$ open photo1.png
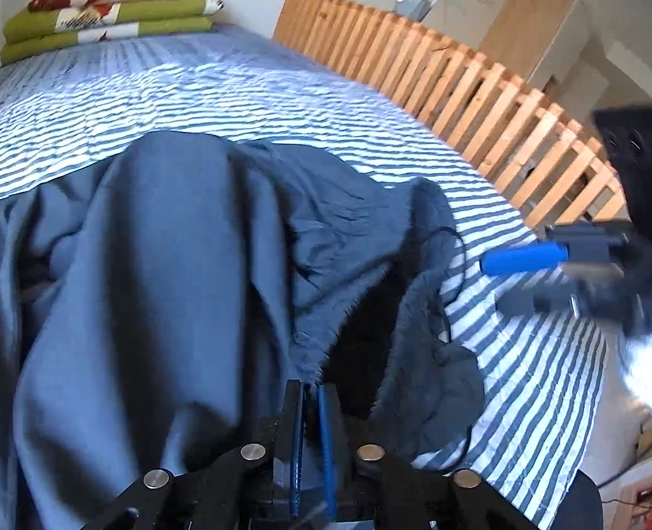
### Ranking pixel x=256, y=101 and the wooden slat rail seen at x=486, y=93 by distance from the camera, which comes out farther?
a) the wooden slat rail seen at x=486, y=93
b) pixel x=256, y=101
a)

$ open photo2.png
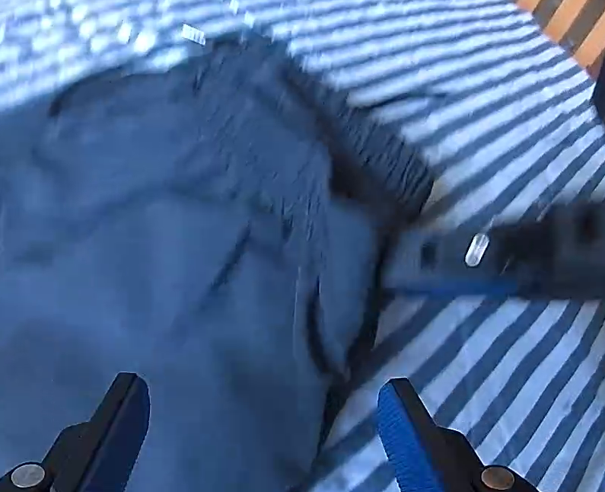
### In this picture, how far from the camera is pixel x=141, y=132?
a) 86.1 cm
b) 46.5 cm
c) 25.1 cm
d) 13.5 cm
c)

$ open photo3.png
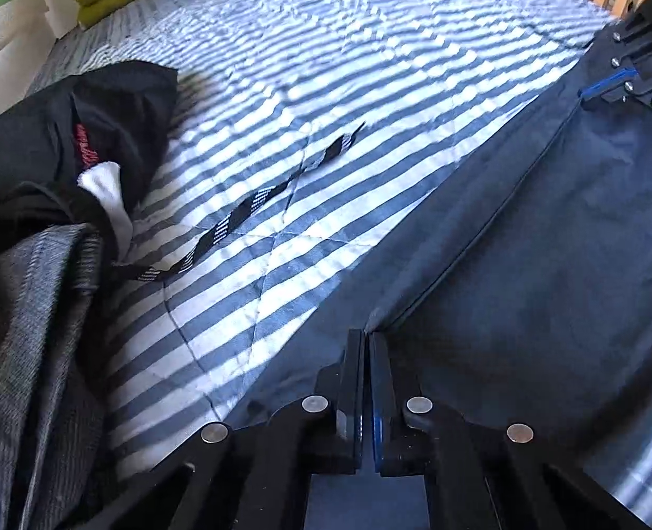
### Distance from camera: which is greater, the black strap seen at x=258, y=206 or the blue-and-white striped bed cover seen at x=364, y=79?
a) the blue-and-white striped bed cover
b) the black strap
a)

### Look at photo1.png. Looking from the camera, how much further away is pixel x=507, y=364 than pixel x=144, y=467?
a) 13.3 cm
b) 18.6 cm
b)

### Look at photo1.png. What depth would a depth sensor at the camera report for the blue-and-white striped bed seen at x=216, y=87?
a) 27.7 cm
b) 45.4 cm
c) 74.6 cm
b)

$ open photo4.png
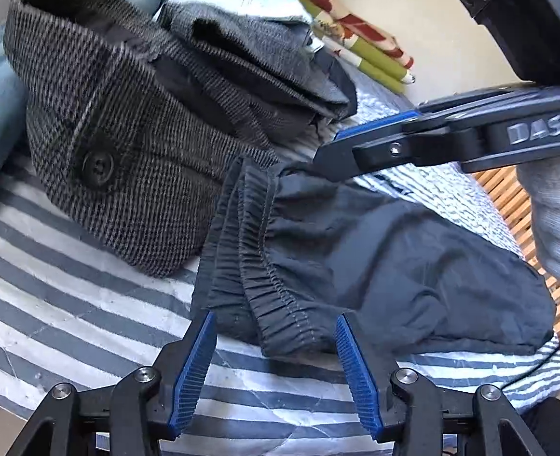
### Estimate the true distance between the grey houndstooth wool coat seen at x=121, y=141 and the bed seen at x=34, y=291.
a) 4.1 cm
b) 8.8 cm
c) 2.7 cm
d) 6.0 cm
b)

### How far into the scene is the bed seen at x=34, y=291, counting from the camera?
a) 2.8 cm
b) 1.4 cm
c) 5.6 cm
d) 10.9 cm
d)

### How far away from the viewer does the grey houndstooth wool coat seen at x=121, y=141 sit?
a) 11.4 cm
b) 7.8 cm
a)

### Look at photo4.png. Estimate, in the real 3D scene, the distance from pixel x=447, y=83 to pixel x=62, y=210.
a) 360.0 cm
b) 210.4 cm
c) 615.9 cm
b)

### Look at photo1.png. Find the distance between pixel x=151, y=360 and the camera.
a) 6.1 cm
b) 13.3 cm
b)

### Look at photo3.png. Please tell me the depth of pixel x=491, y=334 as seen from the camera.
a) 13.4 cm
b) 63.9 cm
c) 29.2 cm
a)

